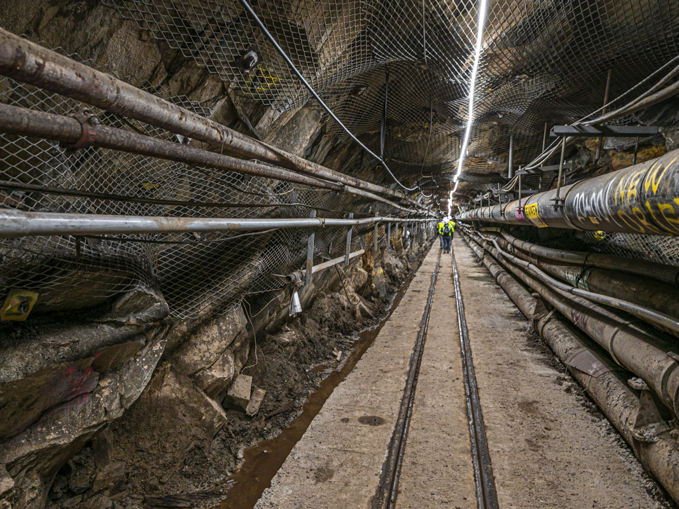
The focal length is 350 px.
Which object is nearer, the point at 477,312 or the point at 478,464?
the point at 478,464

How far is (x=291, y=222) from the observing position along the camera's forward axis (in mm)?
3114

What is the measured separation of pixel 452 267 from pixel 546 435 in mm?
12352

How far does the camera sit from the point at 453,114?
5.84 meters

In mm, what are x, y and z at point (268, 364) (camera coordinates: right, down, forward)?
(-880, 1367, 4280)

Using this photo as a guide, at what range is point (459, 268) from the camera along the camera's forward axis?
15.0 m

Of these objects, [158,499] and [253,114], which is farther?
[253,114]

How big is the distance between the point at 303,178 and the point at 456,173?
8.86 meters

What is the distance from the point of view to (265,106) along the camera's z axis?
321 cm

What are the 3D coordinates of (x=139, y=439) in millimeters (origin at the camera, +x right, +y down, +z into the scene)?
(-1590, 1468, 2709)

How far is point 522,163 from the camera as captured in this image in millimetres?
8431

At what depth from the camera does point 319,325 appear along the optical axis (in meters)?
5.81

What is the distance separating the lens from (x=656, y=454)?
258cm

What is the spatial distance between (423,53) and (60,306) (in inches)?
163

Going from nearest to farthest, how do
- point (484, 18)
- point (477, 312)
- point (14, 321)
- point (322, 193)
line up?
point (14, 321) → point (484, 18) → point (322, 193) → point (477, 312)

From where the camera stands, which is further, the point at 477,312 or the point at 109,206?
the point at 477,312

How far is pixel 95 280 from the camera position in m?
2.24

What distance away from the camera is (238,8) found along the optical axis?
8.19 ft

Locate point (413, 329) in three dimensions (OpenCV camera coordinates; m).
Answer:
(1.33, 1.36, 6.39)

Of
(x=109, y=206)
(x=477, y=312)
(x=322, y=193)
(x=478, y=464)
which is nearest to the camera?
(x=109, y=206)

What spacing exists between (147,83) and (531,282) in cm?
712

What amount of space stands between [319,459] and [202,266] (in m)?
2.01

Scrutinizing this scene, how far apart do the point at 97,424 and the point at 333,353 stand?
3.44 metres
